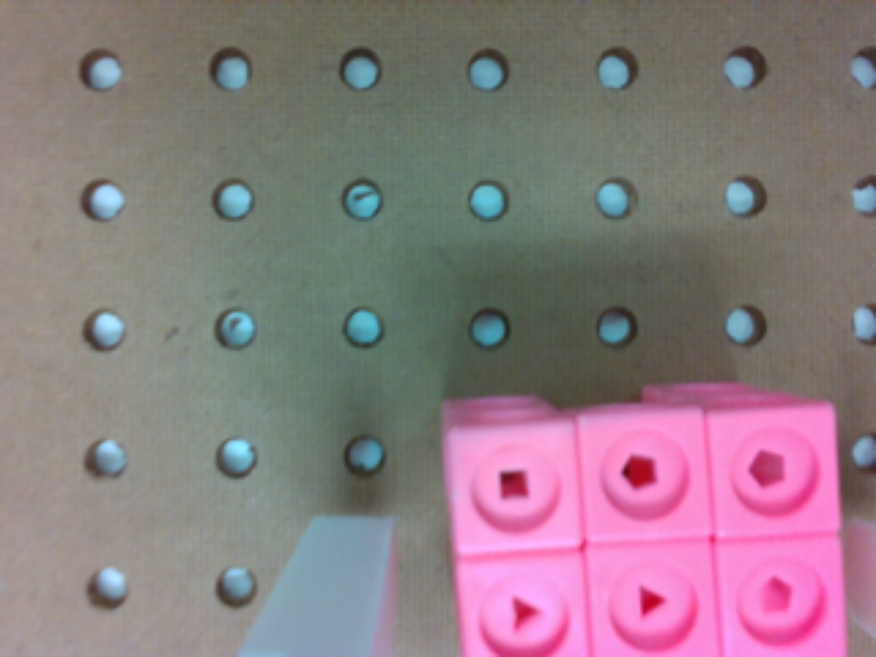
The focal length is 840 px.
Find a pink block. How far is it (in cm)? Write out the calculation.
Position in the image: (781, 587)
Endpoints: (720, 602), (840, 595)
Size in pixels = sqrt((840 - 720)**2 + (602 - 595)**2) = 120 px
True size ~ 1.8 cm
Distance = focal length * true size / size in pixels = 840 * 1.8 / 120 = 12.6 cm
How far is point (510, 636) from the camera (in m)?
0.126
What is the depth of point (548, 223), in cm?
16.6
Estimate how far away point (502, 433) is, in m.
0.126
